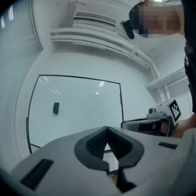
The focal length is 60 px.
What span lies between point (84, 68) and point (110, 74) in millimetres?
601

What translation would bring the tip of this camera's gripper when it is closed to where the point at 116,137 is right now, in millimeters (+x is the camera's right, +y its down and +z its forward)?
(1, 7, -32)

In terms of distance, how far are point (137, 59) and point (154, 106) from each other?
1564 millimetres

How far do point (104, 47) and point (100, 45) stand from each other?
13.5cm

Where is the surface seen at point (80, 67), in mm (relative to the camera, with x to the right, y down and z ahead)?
(-376, -622, 1126)

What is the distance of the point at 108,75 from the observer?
47.66 inches

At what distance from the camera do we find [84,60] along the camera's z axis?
47.56 inches

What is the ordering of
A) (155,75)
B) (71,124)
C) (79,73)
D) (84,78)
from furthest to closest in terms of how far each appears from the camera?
(155,75)
(79,73)
(84,78)
(71,124)

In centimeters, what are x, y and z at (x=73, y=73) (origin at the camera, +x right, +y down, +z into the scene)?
(-47.1, -45.8, 105.7)

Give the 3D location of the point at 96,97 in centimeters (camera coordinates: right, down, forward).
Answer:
(-2.2, -0.7, 70.7)

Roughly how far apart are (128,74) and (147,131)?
1649mm

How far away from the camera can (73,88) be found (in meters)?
0.683

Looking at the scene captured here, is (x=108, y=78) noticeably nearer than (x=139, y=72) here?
Yes

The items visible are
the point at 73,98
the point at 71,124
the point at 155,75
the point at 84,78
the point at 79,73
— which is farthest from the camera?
the point at 155,75

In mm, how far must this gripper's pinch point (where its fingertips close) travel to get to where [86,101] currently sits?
586

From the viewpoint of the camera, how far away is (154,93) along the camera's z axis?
56.29 inches

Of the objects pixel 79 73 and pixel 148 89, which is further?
pixel 148 89

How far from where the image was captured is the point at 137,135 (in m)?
0.057

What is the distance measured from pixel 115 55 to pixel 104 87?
1536 millimetres

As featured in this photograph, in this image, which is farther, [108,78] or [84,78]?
[108,78]

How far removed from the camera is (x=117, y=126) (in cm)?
64.8

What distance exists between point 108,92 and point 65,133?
0.710 m

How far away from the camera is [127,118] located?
3.334 ft

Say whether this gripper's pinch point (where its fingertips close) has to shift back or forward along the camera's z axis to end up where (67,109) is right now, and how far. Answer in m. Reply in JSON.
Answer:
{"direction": "forward", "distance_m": 0.495}

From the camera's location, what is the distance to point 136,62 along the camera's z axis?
5.699ft

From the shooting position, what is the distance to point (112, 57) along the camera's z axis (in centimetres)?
146.9

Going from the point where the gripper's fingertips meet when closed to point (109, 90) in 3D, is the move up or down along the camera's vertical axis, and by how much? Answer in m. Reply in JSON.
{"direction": "up", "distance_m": 0.157}
